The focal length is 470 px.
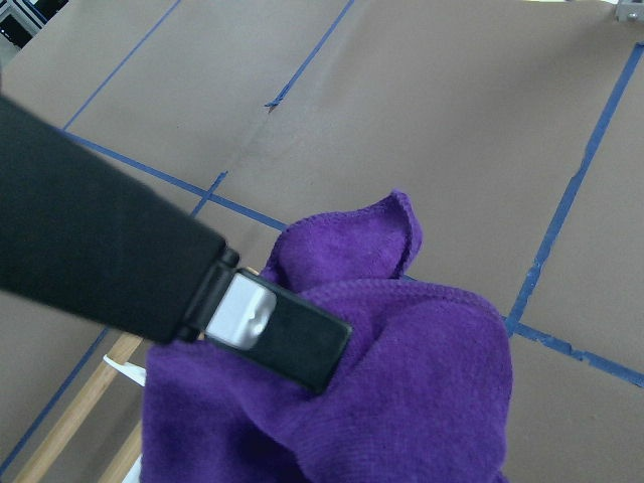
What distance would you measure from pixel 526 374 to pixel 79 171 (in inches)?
14.85

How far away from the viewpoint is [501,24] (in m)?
0.577

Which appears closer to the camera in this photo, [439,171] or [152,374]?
[152,374]

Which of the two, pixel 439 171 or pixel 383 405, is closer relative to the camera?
pixel 383 405

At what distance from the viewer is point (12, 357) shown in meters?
0.589

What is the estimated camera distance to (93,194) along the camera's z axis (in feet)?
0.292

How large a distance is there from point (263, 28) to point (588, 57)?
48.5 centimetres

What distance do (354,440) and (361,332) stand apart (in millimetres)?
36

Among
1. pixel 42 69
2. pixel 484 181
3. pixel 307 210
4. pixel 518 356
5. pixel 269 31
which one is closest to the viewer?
pixel 518 356

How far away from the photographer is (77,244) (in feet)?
0.293

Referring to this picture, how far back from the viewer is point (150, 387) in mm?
153

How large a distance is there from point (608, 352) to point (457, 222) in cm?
17.1

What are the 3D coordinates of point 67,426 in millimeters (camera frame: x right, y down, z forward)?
(-194, 142, 353)

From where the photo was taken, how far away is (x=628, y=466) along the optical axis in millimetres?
324

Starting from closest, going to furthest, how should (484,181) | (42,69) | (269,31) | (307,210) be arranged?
(484,181)
(307,210)
(269,31)
(42,69)

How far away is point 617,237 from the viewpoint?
40.3 centimetres

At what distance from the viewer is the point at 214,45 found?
2.583 ft

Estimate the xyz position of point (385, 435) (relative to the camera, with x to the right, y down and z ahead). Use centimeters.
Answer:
(1.7, 5.4, 12.9)

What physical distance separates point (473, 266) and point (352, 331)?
0.312 meters

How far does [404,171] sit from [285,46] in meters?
0.330

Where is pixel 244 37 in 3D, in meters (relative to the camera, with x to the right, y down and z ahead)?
(-0.131, -0.334, 0.767)

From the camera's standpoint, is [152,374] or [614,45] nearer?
[152,374]

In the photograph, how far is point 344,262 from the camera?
191mm
